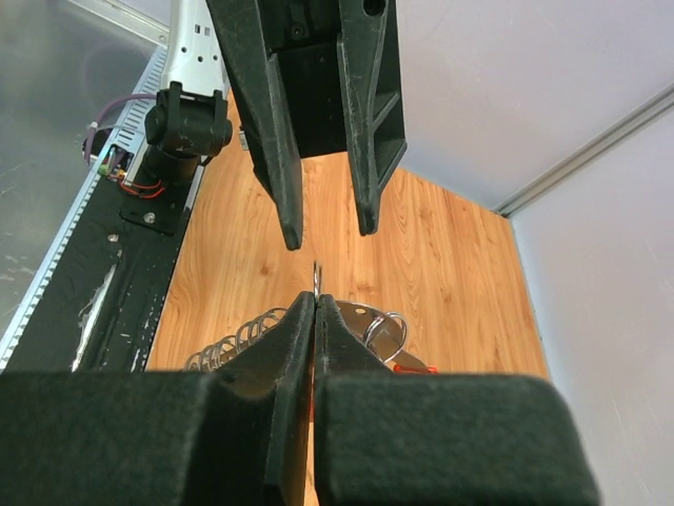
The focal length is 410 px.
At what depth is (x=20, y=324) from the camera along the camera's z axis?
39.7 centimetres

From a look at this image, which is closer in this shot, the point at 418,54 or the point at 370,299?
the point at 370,299

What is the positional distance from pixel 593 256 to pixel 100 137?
0.88 metres

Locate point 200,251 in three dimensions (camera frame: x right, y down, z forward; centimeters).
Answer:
(-17.5, 0.1, 53.7)

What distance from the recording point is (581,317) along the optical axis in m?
0.79

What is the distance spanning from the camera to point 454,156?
3.010 ft

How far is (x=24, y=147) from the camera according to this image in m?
0.48

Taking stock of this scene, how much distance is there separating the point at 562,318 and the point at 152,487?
93.2cm

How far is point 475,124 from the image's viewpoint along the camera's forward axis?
0.85 m

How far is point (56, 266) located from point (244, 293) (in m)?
0.21

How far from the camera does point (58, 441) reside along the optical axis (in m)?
0.03

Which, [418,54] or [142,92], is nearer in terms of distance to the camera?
[142,92]

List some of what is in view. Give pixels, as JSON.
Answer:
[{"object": "chain", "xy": [226, 347]}, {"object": "flat silvery key blade", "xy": [368, 316]}]

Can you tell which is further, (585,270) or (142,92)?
(585,270)

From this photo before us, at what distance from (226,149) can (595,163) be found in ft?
2.50

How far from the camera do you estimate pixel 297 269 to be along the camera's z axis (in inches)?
23.74

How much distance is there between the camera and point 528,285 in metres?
0.91

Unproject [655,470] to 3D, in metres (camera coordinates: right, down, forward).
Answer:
(0.488, 0.334, 0.617)
